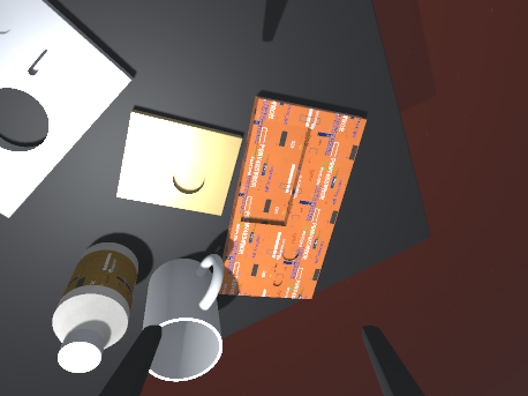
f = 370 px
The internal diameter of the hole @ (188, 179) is 1.2 inches.
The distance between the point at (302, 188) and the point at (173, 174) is 5.1 inches.
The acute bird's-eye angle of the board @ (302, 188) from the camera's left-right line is 77°.
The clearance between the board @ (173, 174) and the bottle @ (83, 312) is 2.2 inches.
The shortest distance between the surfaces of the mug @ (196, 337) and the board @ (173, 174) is 1.5 inches.
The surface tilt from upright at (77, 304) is 34°.
